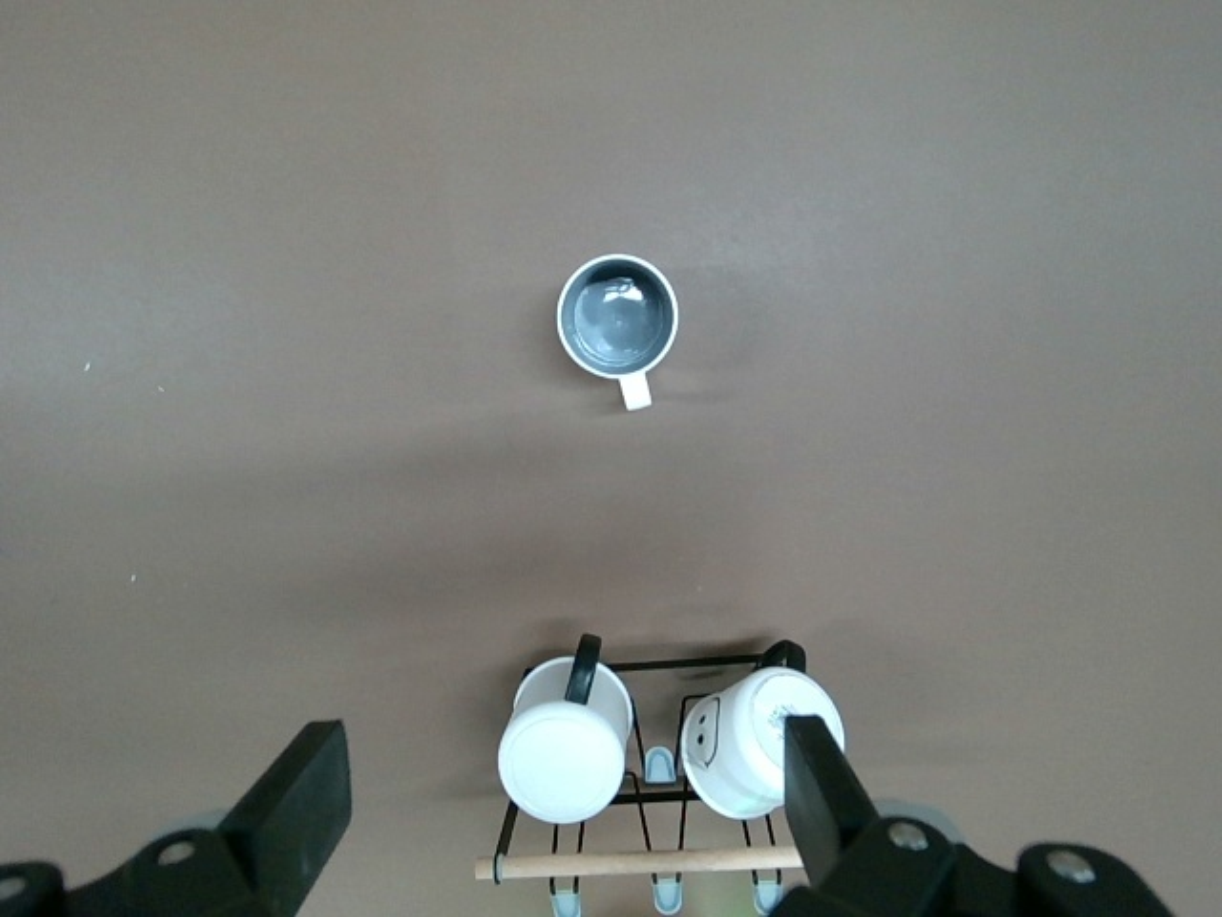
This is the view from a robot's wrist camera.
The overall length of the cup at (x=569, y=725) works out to 127mm.
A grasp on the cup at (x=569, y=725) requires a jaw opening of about 82mm.
